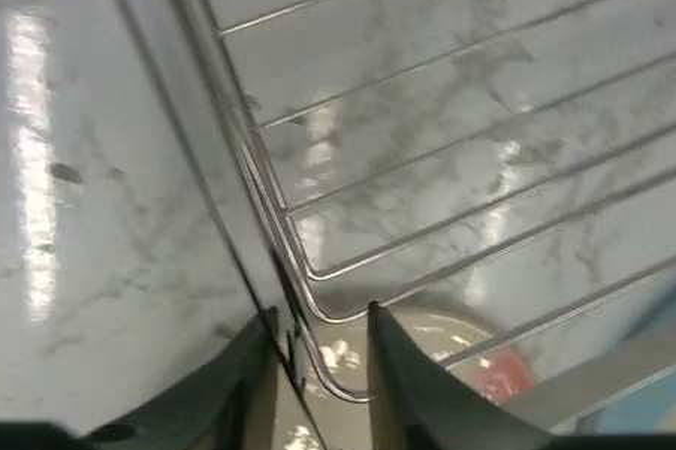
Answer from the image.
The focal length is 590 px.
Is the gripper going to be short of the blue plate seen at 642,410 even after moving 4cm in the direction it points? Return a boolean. true
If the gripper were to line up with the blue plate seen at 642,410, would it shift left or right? right
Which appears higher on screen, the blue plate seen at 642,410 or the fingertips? the fingertips
